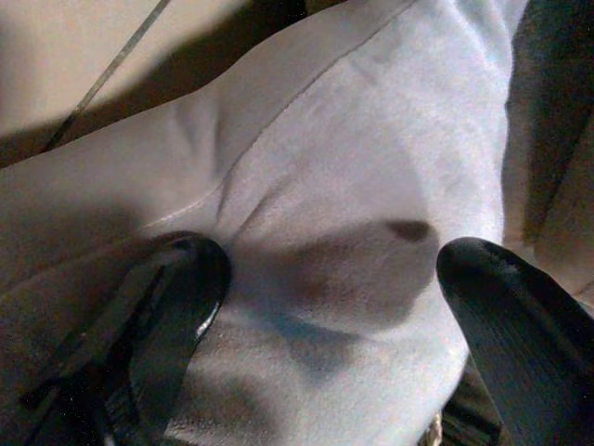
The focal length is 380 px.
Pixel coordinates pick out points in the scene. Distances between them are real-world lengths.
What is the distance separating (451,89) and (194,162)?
0.295ft

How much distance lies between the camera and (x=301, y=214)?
0.348 ft

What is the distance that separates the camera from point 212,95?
0.387ft

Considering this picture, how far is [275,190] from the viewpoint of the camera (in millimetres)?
107

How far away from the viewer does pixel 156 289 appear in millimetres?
73

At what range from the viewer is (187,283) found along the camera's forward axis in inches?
3.34

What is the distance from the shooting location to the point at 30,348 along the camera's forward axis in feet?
0.277

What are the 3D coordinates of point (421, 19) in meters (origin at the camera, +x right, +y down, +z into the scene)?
(0.041, -0.069, 0.128)

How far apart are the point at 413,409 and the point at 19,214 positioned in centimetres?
11.7

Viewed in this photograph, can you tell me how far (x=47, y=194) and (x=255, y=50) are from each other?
0.075 meters

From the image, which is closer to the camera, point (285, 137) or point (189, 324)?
point (189, 324)

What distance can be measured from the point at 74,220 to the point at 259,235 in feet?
0.155

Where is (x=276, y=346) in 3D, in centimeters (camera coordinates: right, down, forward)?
(-0.6, 3.2, 9.8)

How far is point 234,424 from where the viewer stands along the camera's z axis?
8.7cm

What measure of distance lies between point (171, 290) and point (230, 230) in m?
0.031

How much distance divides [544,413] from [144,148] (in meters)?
0.110

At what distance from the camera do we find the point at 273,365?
0.313 feet

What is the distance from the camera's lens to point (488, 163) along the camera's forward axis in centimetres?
12.8

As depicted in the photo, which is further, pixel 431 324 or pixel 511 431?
pixel 431 324

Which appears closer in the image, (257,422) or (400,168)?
(257,422)

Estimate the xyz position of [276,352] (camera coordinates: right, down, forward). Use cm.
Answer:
(-0.6, 3.4, 9.7)
